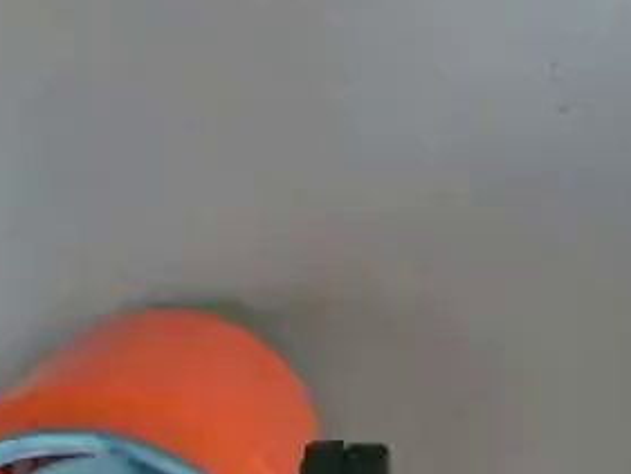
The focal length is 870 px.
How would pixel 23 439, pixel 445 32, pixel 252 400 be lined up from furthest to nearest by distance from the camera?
pixel 445 32
pixel 252 400
pixel 23 439

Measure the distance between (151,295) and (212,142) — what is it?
9.8 centimetres

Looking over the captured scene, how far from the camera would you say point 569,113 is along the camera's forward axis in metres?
0.514

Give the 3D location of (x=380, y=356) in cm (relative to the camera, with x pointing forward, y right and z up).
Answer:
(53.4, 4.1, -7.2)

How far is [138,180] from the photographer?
528 mm

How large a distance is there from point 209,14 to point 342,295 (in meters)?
0.186

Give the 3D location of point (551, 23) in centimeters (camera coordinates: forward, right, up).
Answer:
(50.9, 14.3, 12.9)

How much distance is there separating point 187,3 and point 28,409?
0.866 ft

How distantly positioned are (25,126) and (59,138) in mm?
21

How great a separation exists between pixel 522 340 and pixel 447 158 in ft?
0.396

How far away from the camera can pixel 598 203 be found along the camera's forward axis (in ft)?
1.704

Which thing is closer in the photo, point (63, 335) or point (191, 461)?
point (191, 461)

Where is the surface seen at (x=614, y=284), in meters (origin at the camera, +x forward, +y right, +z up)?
(0.524, 0.184, -0.029)

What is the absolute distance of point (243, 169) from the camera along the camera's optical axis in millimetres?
526

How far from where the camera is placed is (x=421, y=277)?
0.528 metres

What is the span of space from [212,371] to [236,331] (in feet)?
0.267

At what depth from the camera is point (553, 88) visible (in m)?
0.513

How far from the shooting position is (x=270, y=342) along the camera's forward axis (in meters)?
0.536

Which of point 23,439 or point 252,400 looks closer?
point 23,439

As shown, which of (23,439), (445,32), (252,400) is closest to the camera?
(23,439)

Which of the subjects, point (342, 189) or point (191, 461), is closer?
point (191, 461)

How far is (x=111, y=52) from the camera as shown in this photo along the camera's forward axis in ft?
1.710

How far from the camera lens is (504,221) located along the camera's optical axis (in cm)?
52.3
